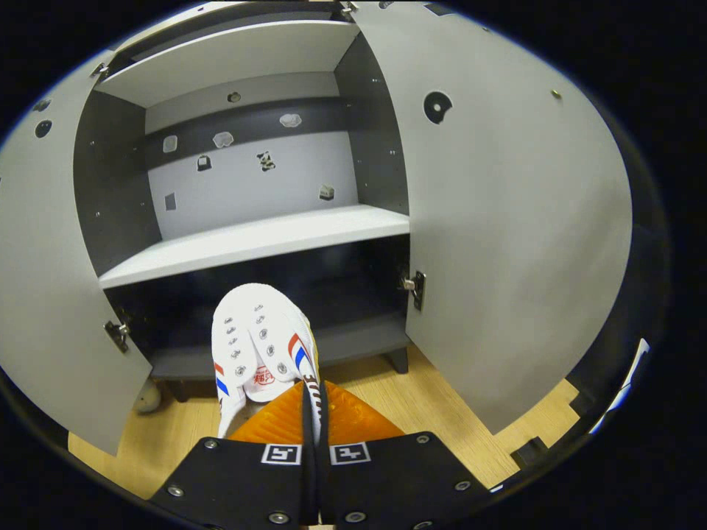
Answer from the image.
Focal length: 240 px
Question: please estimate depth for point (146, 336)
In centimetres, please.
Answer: roughly 28.3 centimetres

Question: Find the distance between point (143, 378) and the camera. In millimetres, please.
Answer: roughly 220 millimetres

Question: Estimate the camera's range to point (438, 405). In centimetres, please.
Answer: roughly 33.2 centimetres

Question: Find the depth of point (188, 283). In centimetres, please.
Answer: roughly 45.7 centimetres

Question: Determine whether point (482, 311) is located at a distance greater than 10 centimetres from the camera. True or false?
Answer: true

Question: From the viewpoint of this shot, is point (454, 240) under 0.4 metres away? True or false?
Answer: true

